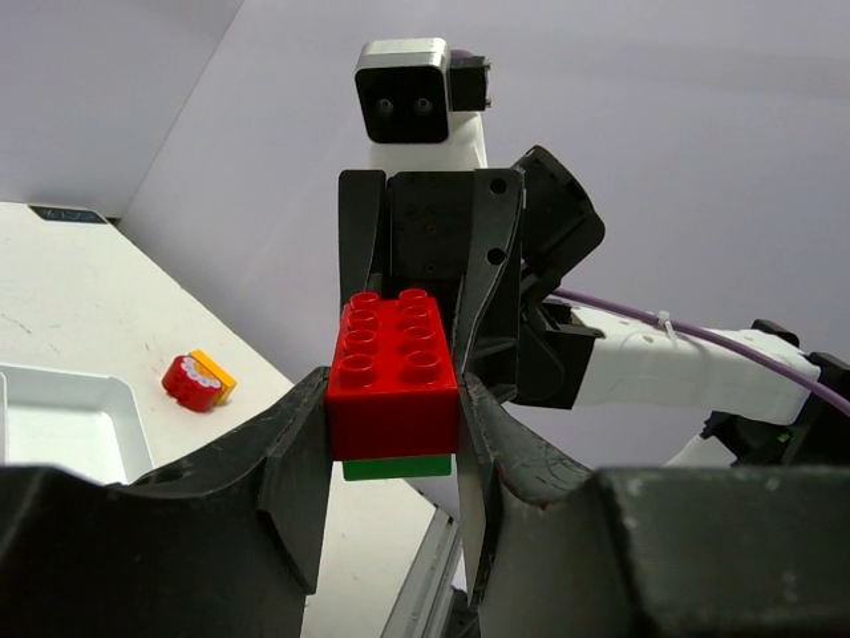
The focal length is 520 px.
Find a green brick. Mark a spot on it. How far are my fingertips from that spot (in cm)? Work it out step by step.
Where the fingertips would meet: at (396, 382), depth ≈ 14.9 cm
Green brick: at (396, 467), depth ≈ 13.4 cm
Ahead = object depth - fingertip depth = 13.4 - 14.9 = -1.5 cm
Right of the fingertips ≈ 0.1 cm
Down from the fingertips ≈ 2.0 cm
Total distance = √(ahead² + right² + down²) = √((-1.5)² + 0.1² + 2.0²) = 2.5 cm
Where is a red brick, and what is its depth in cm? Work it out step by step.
Location: (395, 372)
Edge pixels: (329, 380), (453, 368)
Size in the image = √((453 - 329)² + (380 - 368)²) = 125 px
Physical size ≈ 3.1 cm
Depth = focal length × physical size / size in the image = 520 × 3.1 / 125 = 12.9 cm
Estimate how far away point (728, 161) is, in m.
0.63
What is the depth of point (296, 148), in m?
0.79
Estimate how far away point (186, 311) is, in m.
0.74
